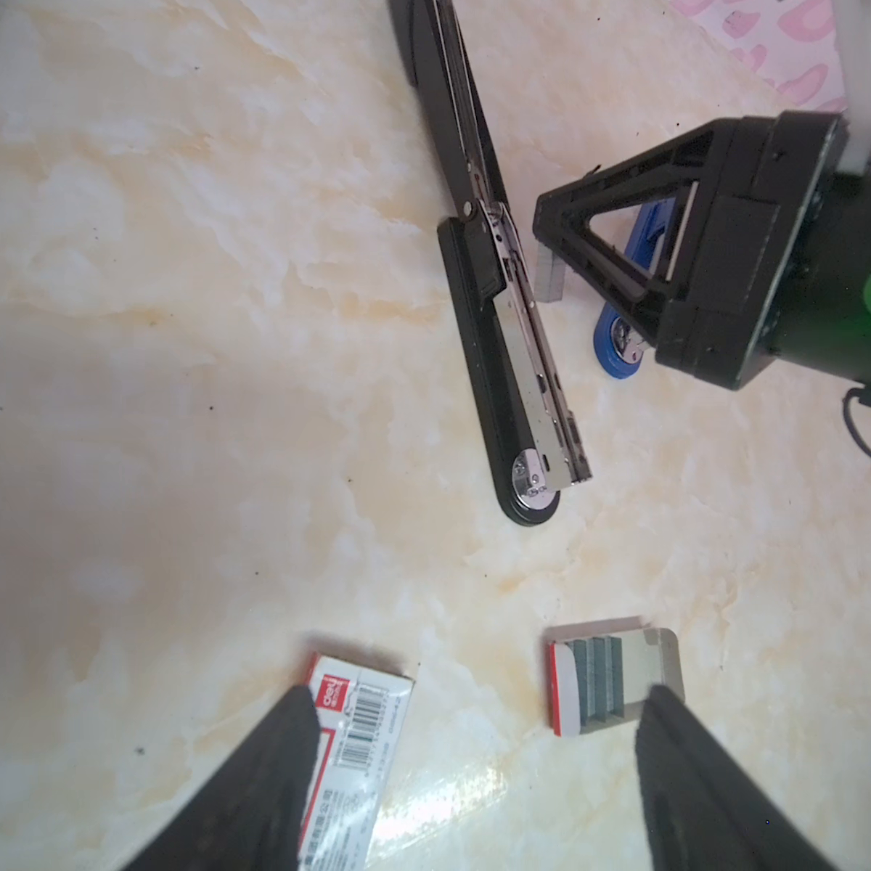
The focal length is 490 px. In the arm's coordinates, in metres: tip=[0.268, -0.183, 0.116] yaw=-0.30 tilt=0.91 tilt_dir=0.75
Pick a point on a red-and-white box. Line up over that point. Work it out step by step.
Red-and-white box: at (360, 697)
Where the gripper would land: (321, 658)
Gap right in the image ≈ 0.015 m
Gap up in the image ≈ -0.013 m
Image right, in the arm's axes = (cos(yaw), sin(yaw)) = (cos(-0.30), sin(-0.30)) = (0.955, -0.296)
Image up, in the arm's axes = (-sin(yaw), cos(yaw)) = (0.296, 0.955)
Move = gap right × image right + gap up × image up = 0.015 × (0.955, -0.296) + (-0.013) × (0.296, 0.955) = (0.010, -0.017) m
Target = tip + move = (0.268, -0.183) + (0.010, -0.017) = (0.278, -0.200) m
Distance to move = √(0.010² + (-0.017)²) = 0.01972 m
Lined up to begin with (within 0.02 m)? 0.01972 < 0.02, so yes
